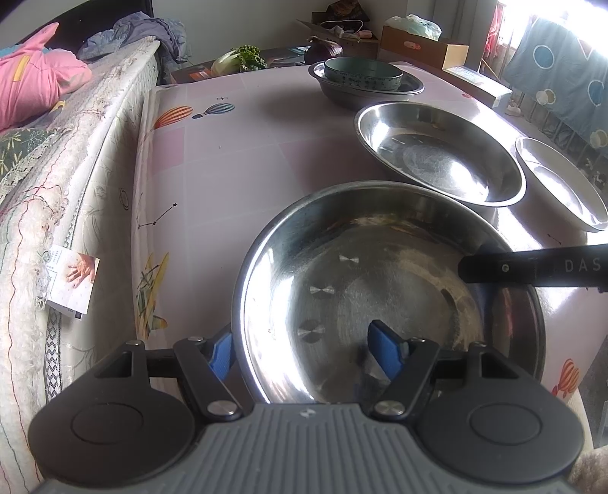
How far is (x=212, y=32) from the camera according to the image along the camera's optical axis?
1.277 meters

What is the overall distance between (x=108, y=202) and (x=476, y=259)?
477 millimetres

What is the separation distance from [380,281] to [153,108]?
0.486m

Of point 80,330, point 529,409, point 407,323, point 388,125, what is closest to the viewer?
point 529,409

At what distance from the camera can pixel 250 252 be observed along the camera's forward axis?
6.05 inches

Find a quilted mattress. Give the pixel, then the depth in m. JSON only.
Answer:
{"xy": [76, 159], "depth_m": 0.237}

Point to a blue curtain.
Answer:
[562,75]

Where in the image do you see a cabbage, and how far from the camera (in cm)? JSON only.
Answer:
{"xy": [239, 58], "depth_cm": 50.7}

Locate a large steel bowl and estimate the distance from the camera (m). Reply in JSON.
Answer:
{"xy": [380, 289], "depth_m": 0.181}

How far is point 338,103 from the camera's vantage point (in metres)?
0.355

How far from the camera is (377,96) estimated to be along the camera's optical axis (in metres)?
0.305

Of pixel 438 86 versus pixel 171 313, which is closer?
pixel 171 313

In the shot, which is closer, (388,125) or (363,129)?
(363,129)

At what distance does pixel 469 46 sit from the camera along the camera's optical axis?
3.425ft

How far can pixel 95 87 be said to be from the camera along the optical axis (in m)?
0.388

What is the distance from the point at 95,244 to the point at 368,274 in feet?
1.089

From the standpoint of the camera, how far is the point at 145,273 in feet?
0.670

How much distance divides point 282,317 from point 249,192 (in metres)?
0.132

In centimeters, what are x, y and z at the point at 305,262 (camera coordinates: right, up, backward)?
(-0.1, -0.1, -18.0)

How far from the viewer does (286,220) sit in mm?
166

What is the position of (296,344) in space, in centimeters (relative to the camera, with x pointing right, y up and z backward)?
(-0.6, -4.8, -15.7)
